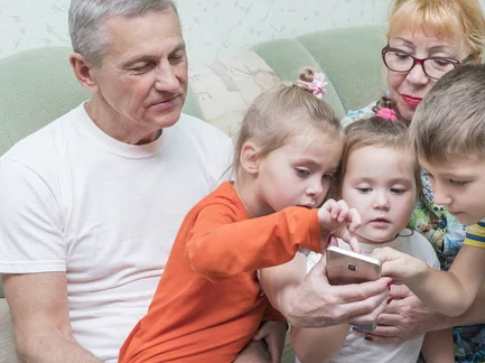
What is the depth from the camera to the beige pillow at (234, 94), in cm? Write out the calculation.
Opposite edges: (255, 52), (204, 118)
True size across the view: about 23.8 cm
Size in the image = sqrt((255 - 204)^2 + (118 - 52)^2) = 83 px
Focal length: about 800 px
Distance from the camera = focal length * true size / size in the image = 800 * 23.8 / 83 = 229.4 cm
